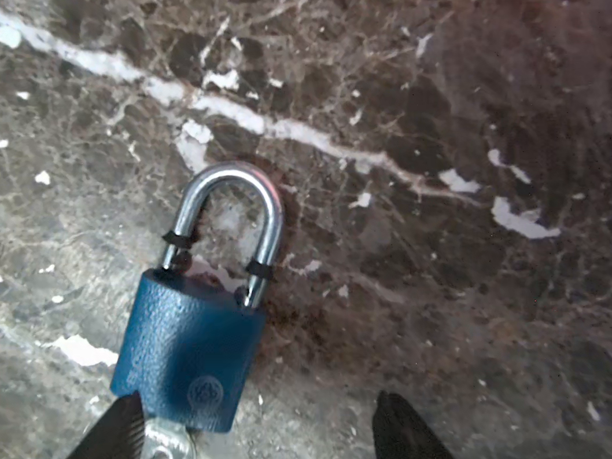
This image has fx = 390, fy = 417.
need the TCP aimed at the silver shackle located at <227, 172>, camera frame up or down? Reply in plain English.
Answer: Up in the wrist-cam view.
tool tip to the blue padlock located at <192, 331>, distance please
Give it in cm. Reply in plain English.
Answer: 2.6 cm, roughly.
What lateral offset do the fingertips have to make up to be aligned with the silver shackle located at <227, 172>? Give it in cm. Reply in plain English.
Answer: That's 0.7 cm to the left.
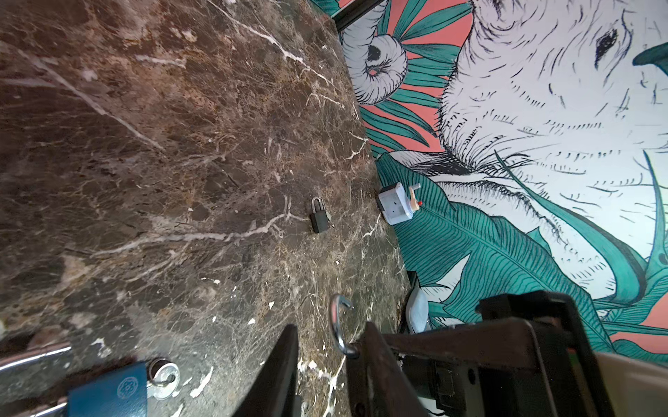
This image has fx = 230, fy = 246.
tool tip to the small black padlock located at <318, 216>, distance please
Give it in cm. Reply in plain English.
Answer: 25.6 cm, roughly.
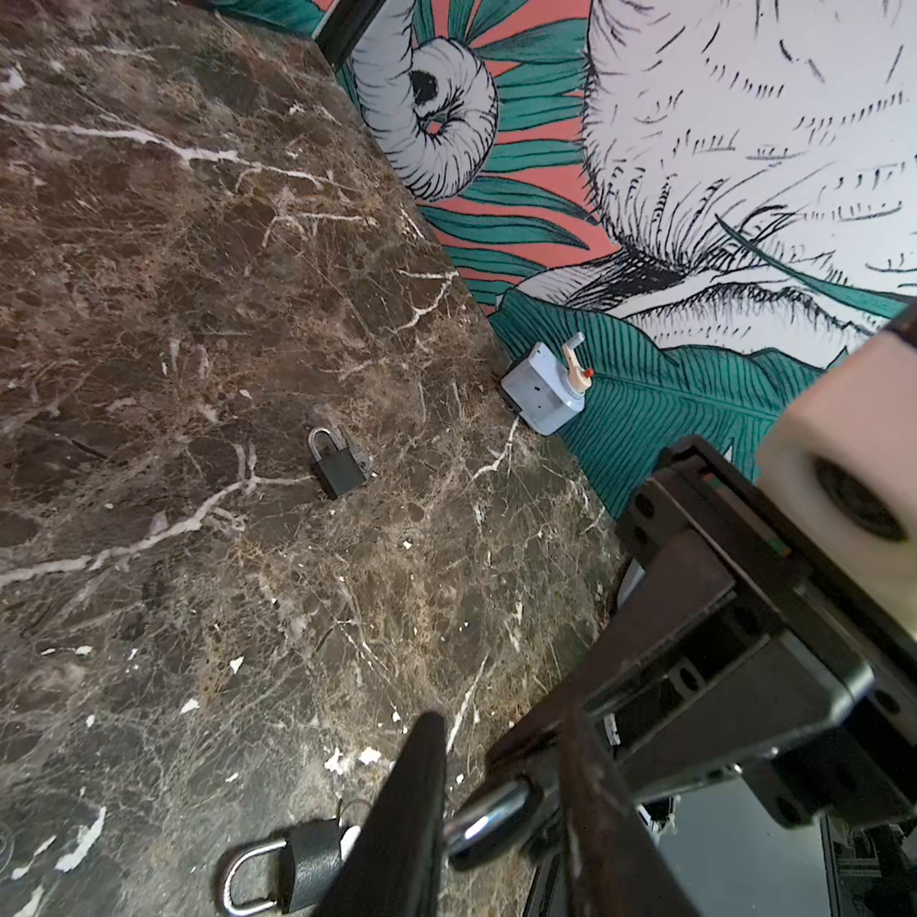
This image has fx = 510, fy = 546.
tool tip to the small black padlock located at <339, 472>, distance please
Give it in cm. Reply in plain English.
Answer: 30.2 cm, roughly.
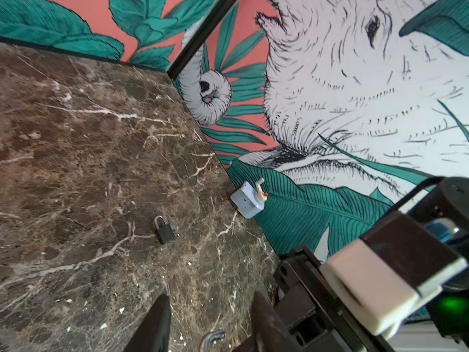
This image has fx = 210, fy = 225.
tool tip to the small black padlock located at <164, 231>, distance please
Give it in cm. Reply in plain English.
Answer: 31.9 cm, roughly.
